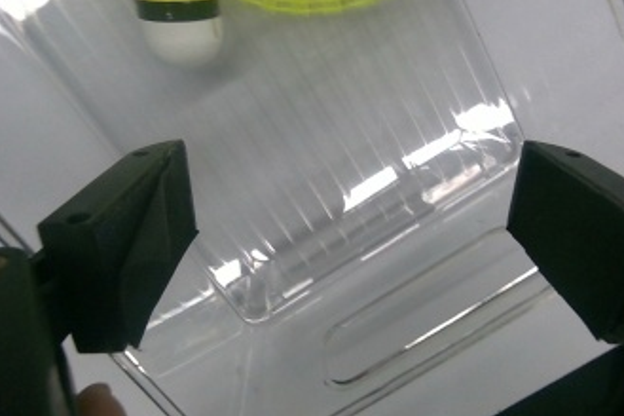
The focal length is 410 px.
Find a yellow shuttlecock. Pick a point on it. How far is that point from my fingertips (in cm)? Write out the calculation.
Where the fingertips would meet: at (352, 172), depth ≈ 10.8 cm
Yellow shuttlecock: at (175, 0), depth ≈ 12.7 cm
Forward = object depth − fingertip depth = 12.7 − 10.8 = 1.9 cm
Right of the fingertips ≈ -5.4 cm
Down from the fingertips ≈ -5.4 cm
Distance = √(forward² + right² + down²) = √(1.9² + (-5.4)² + (-5.4)²) = 7.9 cm
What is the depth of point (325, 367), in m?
0.207
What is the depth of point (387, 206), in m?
0.188
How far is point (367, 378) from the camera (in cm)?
21.3
